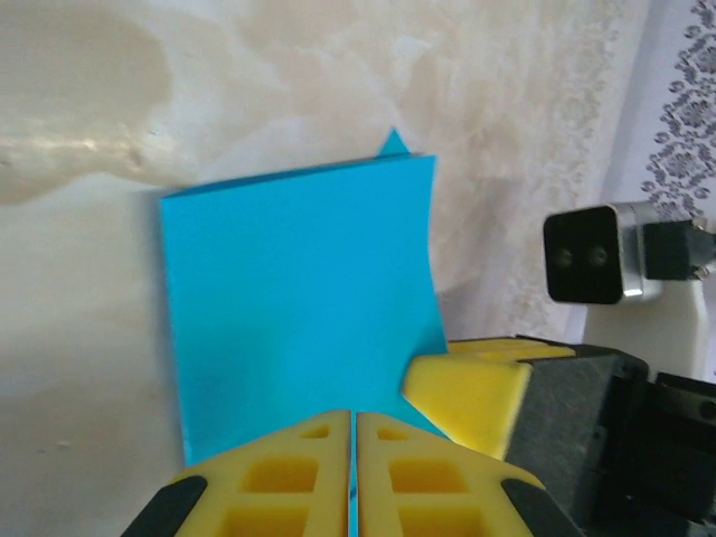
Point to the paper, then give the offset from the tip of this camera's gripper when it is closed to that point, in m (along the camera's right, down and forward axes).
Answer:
(293,303), offset (-0.015, -0.027, 0.013)

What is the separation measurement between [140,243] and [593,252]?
174 millimetres

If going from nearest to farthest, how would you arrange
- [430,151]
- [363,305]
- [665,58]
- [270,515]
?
[270,515] → [363,305] → [430,151] → [665,58]

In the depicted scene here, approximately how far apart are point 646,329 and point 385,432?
5.84 inches

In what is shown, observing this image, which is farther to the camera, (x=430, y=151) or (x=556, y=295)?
(x=556, y=295)

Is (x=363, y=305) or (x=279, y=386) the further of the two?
(x=363, y=305)

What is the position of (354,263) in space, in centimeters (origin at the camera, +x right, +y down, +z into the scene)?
(0.1, -0.2, 12.3)

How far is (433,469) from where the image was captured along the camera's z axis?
0.237 feet

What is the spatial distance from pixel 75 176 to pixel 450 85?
0.412ft

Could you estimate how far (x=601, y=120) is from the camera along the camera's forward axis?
415mm

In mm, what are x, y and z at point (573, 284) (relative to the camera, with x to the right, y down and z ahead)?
(98, 5, 193)

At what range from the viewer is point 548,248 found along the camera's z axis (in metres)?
0.205

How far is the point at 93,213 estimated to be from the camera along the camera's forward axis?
68mm

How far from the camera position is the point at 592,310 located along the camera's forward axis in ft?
0.638

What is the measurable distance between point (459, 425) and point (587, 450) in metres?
0.049

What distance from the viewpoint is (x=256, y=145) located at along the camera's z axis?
91mm

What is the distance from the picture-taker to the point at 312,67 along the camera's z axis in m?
0.098

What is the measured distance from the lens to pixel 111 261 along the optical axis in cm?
7.3
